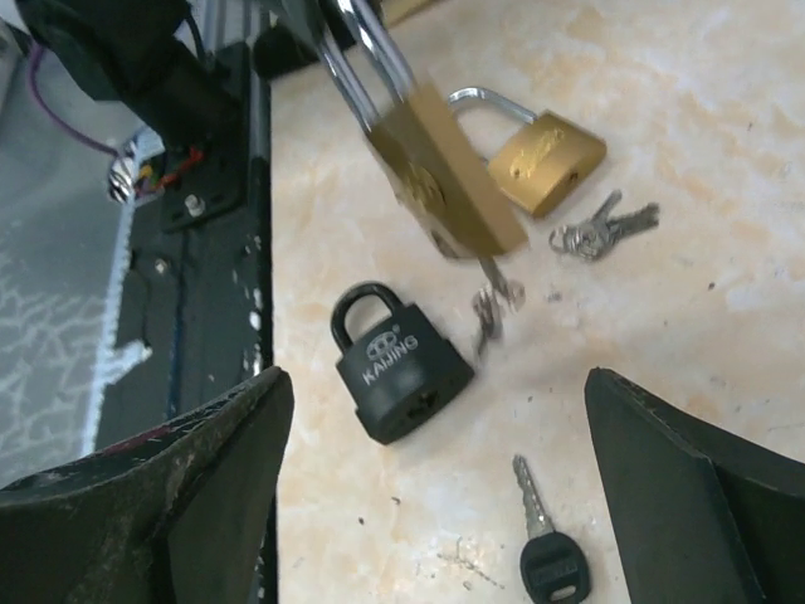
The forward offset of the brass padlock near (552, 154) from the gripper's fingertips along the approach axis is 171 mm.
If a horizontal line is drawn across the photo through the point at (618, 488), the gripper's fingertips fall above it.
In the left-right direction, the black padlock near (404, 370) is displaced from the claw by 21 mm to the left.
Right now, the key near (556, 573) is 115 mm from the gripper tips.
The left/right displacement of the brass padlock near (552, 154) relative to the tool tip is 55 mm to the right.
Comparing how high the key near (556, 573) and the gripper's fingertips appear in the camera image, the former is lower.
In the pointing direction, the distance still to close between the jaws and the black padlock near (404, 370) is 60 mm.
